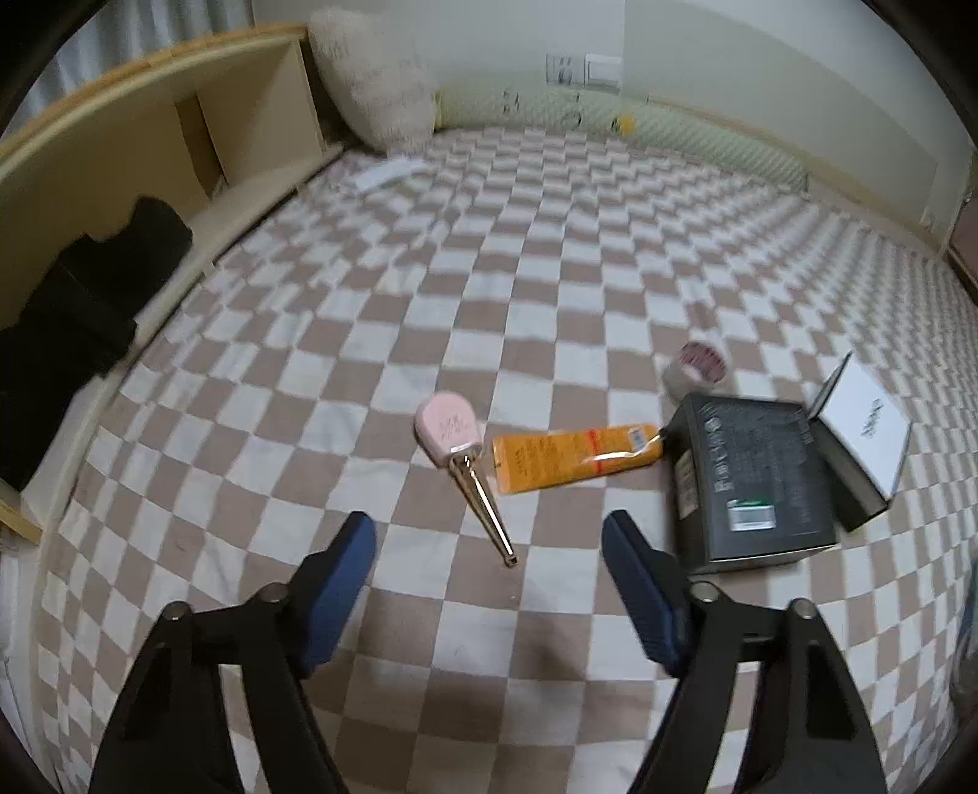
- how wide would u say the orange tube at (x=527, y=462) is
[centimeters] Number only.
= 2.9
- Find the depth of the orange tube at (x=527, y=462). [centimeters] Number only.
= 21.9
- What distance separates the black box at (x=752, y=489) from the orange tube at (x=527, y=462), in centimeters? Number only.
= 13.2
